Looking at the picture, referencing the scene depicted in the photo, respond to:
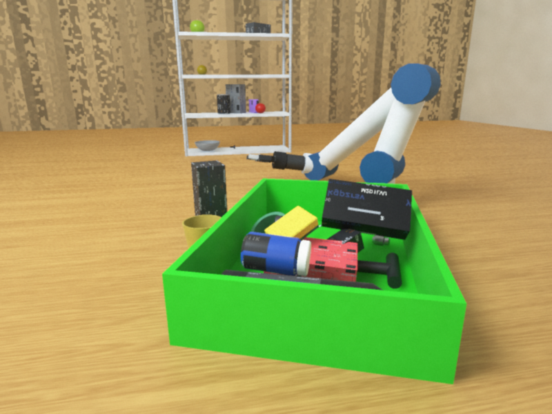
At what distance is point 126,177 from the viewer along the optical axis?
165.0 cm

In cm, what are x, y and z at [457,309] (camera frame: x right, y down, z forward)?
(22.1, 12.5, 45.7)

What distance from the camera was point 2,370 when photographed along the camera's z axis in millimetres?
519

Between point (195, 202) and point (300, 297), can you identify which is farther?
point (195, 202)

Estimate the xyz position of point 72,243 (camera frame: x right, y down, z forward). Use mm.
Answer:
(-513, 92, 949)

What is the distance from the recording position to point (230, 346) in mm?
545

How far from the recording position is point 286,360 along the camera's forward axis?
0.532 metres

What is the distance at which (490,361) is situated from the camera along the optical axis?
1.739ft

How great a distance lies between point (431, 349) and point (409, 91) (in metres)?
0.730

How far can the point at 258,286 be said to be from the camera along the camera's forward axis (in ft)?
1.659

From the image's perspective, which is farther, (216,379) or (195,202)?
(195,202)

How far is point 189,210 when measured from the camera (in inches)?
47.30

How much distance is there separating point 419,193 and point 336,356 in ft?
3.258

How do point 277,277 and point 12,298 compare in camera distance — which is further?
point 12,298

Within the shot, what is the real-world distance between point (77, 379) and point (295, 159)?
3.551 ft

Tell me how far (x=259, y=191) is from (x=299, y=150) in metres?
1.360

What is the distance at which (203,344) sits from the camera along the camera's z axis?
555 millimetres
